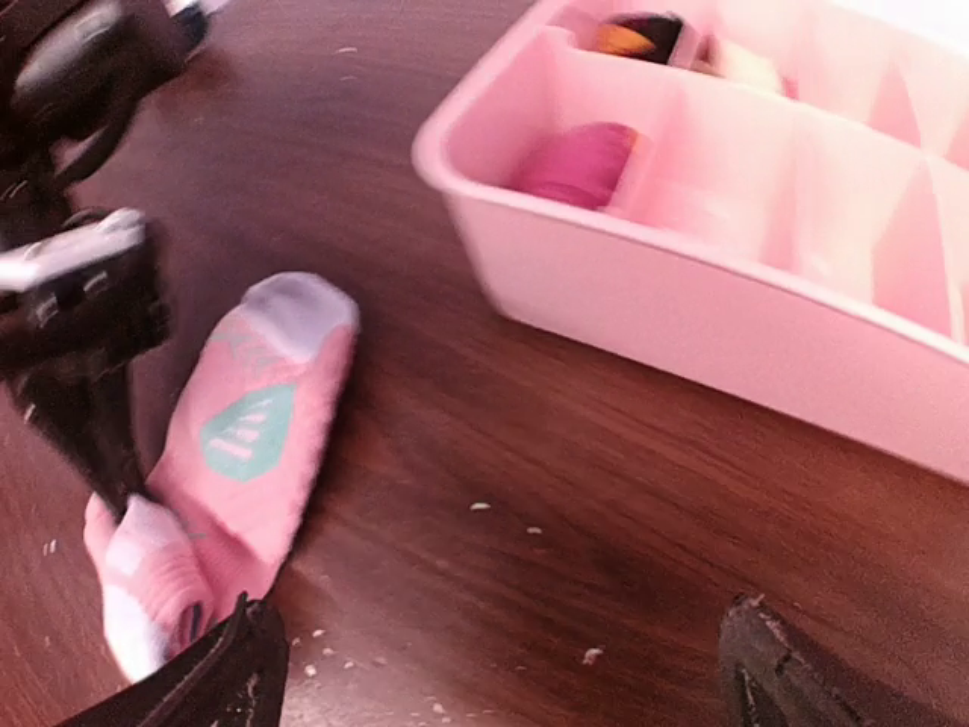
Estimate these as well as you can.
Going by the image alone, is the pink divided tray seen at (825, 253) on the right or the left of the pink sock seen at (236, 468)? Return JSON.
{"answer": "right"}
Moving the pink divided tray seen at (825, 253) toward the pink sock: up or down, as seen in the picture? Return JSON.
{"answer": "down"}
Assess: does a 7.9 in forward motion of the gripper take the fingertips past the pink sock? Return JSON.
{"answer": true}
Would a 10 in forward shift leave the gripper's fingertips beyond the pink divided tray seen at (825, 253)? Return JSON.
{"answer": true}
